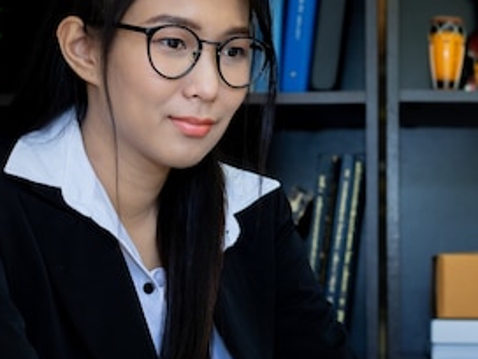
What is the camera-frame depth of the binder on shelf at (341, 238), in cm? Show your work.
Edges: (357, 157), (337, 318)
Real span across the view ≈ 29.3 cm
Span in the image = √((357 - 337)² + (318 - 157)²) = 162 px
Focal length ≈ 1370 px
Depth = focal length · real span / span in the image = 1370 · 29.3 / 162 = 247.8 cm
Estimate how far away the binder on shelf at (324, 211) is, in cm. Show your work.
Edges: (332, 154), (315, 276)
Real span across the view ≈ 22.4 cm
Span in the image = √((332 - 315)² + (276 - 154)²) = 123 px
Depth = focal length · real span / span in the image = 1370 · 22.4 / 123 = 249.5 cm
